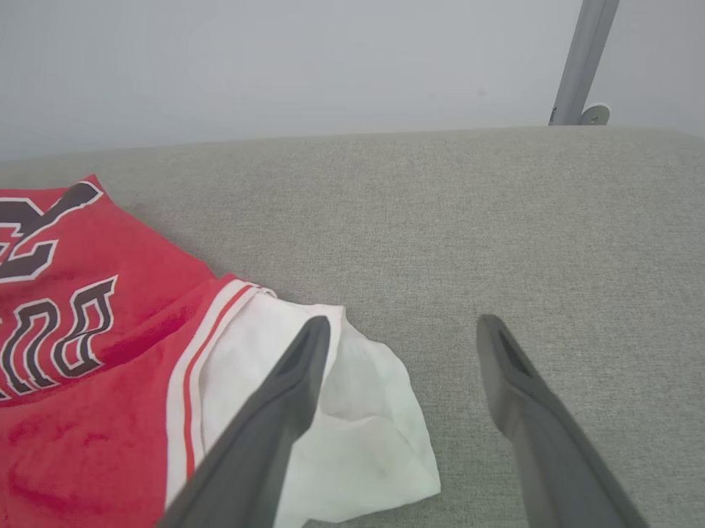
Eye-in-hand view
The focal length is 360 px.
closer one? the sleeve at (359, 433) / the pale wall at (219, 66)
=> the sleeve
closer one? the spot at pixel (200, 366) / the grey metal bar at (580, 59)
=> the spot at pixel (200, 366)
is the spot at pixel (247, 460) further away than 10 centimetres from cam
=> no
